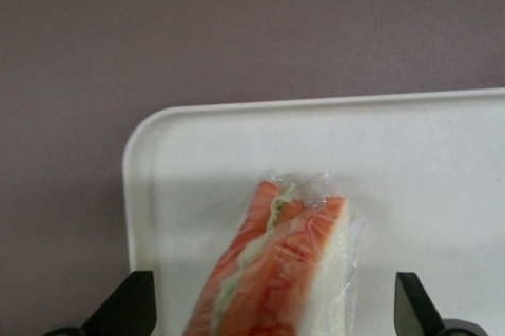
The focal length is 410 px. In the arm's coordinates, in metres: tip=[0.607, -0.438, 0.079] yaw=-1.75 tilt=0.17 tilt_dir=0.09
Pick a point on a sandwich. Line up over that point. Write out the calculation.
Sandwich: at (274, 295)
Where the gripper would land: (278, 277)
Error right in the image ≈ -0.001 m
Error up in the image ≈ -0.005 m
Image right, in the arm's axes = (cos(yaw), sin(yaw)) = (cos(-1.75), sin(-1.75)) = (-0.178, -0.984)
Image up, in the arm's axes = (-sin(yaw), cos(yaw)) = (0.984, -0.178)
Move = error right × image right + error up × image up = -0.001 × (-0.178, -0.984) + (-0.005) × (0.984, -0.178) = (-0.005, 0.002) m
New position = tip + move = (0.607, -0.438) + (-0.005, 0.002) = (0.602, -0.436) m
Length of the move = √((-0.005)² + 0.002²) = 0.005 m
Lined up before the move (within 0.02 m)? 0.005 < 0.02, so yes
